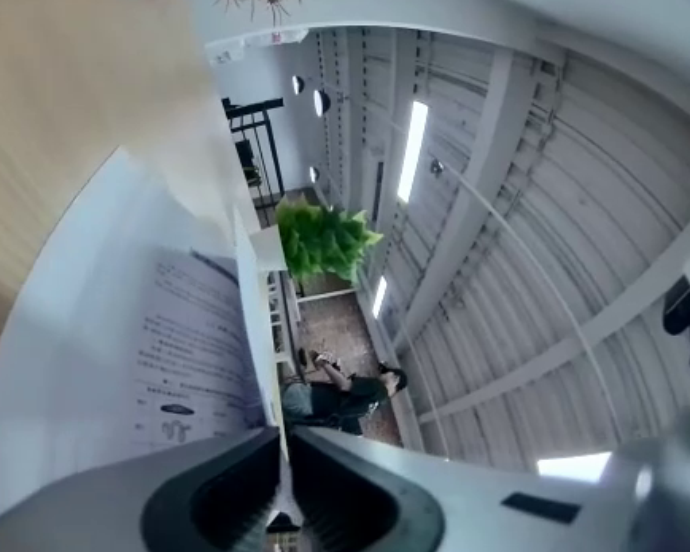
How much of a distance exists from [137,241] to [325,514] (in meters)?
0.190

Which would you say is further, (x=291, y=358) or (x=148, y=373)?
(x=291, y=358)

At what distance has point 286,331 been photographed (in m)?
1.637

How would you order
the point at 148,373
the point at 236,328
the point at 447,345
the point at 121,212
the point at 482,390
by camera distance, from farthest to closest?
the point at 447,345, the point at 482,390, the point at 236,328, the point at 121,212, the point at 148,373

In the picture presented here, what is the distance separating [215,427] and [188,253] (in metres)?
0.139

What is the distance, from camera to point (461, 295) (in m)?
3.177

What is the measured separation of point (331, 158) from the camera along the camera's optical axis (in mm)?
5382

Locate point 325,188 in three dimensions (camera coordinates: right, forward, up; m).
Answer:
(-0.405, 5.408, 1.995)

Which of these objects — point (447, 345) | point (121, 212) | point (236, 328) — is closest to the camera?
point (121, 212)

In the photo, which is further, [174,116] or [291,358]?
[291,358]

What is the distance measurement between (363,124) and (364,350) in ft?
15.191

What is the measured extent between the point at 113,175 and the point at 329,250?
1.346 ft

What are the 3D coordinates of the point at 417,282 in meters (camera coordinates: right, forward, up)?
(1.243, 4.179, -0.094)

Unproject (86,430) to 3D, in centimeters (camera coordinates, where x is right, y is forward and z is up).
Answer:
(-10.6, 5.1, -6.3)

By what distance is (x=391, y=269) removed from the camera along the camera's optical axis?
16.449ft

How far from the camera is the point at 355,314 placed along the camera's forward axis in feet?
16.210

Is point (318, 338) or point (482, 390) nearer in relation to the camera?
point (482, 390)

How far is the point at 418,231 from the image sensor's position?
394.7 centimetres

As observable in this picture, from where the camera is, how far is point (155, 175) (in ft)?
0.575

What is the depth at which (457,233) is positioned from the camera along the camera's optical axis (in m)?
2.613

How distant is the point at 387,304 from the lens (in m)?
4.950

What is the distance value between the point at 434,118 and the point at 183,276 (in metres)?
3.642

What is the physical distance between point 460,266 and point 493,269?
1.774 ft
